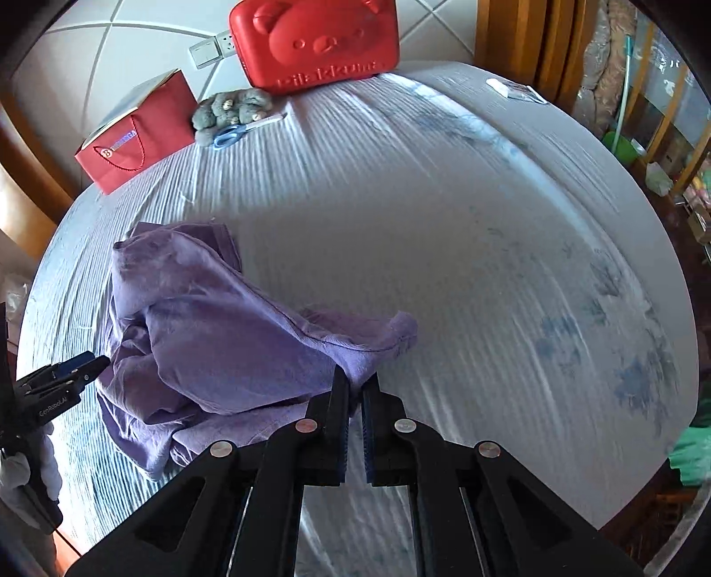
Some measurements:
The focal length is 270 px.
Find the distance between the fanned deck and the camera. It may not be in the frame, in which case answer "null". null
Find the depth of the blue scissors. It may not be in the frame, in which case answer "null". 36.2 centimeters.
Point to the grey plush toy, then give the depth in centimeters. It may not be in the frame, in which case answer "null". [233, 108], 35.7 centimeters
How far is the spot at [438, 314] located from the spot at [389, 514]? 15.8 centimeters.
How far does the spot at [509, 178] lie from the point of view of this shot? 26.3 centimeters.
